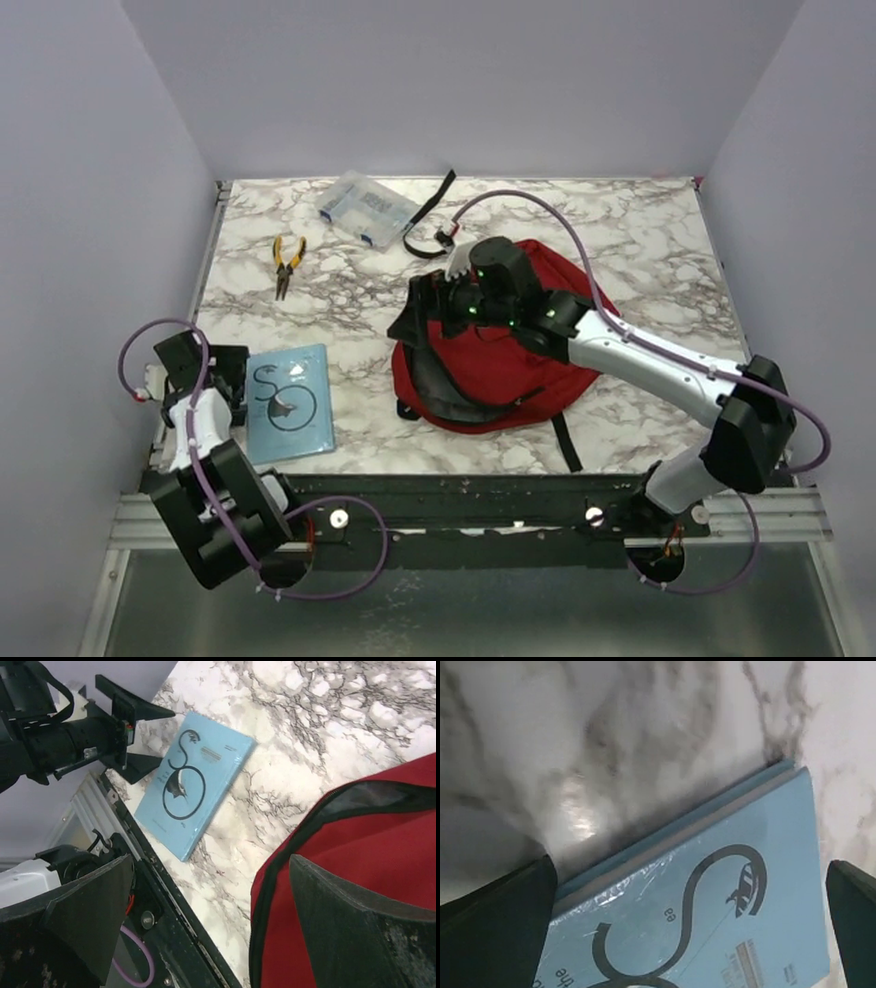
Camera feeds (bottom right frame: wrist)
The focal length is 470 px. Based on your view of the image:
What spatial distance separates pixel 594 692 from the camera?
133 millimetres

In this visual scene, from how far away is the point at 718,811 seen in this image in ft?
0.536

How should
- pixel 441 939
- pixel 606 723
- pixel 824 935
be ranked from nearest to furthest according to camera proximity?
pixel 441 939 → pixel 606 723 → pixel 824 935

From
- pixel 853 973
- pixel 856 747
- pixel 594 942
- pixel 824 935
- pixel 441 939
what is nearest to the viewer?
pixel 441 939

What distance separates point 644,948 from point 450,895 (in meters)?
0.068

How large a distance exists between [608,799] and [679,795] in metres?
0.026

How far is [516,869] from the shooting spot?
152 millimetres

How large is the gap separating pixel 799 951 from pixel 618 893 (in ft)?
0.363

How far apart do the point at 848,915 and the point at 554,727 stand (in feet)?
0.318

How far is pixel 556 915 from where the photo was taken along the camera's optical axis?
0.503 ft

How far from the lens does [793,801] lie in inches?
6.98

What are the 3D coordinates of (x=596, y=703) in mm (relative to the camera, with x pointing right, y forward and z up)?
(-17, 135, 35)

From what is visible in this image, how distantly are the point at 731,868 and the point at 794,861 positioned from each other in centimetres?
3.3

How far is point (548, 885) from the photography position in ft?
0.489

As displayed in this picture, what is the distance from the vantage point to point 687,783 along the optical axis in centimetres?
16.3

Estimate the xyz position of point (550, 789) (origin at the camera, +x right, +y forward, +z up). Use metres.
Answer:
(-0.032, 0.143, 0.010)

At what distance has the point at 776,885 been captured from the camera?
0.193m

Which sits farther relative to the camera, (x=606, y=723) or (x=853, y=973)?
(x=606, y=723)

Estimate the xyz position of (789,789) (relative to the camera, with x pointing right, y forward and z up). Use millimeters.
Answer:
(51, 174, 13)

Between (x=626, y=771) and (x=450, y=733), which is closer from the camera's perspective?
(x=450, y=733)

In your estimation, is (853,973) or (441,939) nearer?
(441,939)

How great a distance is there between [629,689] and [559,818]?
0.148 feet

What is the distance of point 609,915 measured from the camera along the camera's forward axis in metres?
0.162
